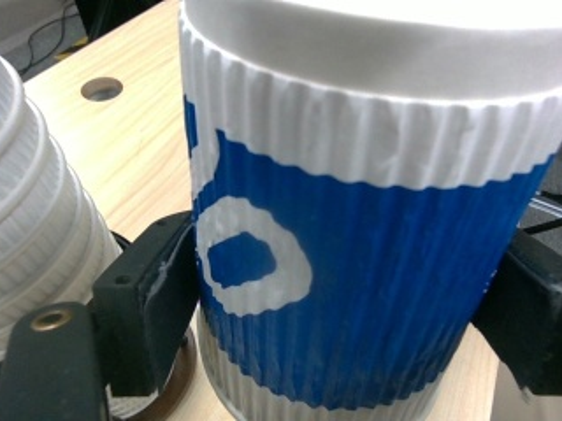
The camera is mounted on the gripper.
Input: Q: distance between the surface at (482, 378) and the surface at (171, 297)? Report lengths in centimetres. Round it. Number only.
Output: 31
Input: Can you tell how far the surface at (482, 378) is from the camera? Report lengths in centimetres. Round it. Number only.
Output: 30
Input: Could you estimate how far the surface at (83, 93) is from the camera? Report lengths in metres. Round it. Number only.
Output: 0.48
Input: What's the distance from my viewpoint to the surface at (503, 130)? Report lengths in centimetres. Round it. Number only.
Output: 5
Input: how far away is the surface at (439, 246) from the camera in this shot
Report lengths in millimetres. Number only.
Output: 54
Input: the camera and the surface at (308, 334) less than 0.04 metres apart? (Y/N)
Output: N
